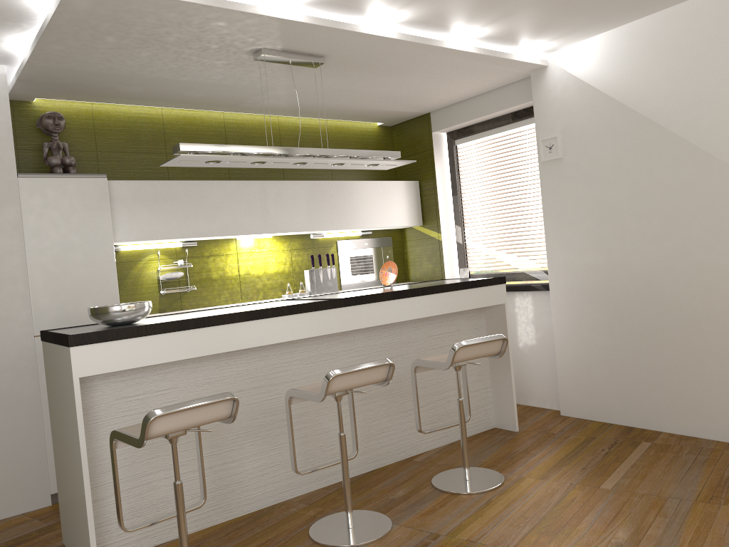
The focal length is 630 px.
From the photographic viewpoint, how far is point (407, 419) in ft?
13.9

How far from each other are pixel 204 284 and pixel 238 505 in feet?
6.90

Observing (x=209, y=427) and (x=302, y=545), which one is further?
(x=209, y=427)

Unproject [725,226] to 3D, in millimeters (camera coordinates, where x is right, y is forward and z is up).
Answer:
(2196, 3837, 288)

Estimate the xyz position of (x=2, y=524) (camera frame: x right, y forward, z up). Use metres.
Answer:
(-2.13, 3.71, -1.47)

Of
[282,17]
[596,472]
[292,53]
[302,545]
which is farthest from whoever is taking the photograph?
[292,53]

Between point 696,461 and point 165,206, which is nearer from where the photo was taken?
point 696,461

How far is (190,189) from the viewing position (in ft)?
15.5

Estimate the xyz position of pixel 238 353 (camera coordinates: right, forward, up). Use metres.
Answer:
(-0.70, 3.52, -0.45)

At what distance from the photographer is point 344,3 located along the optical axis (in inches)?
136

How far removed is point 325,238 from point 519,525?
3379mm

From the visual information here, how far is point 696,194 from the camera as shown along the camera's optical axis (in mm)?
3959

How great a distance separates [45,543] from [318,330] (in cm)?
184

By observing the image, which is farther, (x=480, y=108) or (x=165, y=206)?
(x=480, y=108)

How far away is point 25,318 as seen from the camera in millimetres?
3908

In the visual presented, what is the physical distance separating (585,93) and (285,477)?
331 cm

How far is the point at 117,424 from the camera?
3117 mm

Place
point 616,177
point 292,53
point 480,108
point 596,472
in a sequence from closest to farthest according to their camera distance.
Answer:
1. point 596,472
2. point 292,53
3. point 616,177
4. point 480,108

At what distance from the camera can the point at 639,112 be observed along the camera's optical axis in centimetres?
420

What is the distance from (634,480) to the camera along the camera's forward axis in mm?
3469

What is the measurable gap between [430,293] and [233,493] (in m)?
1.71

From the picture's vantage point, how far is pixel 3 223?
386 centimetres

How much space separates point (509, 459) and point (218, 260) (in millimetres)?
2751
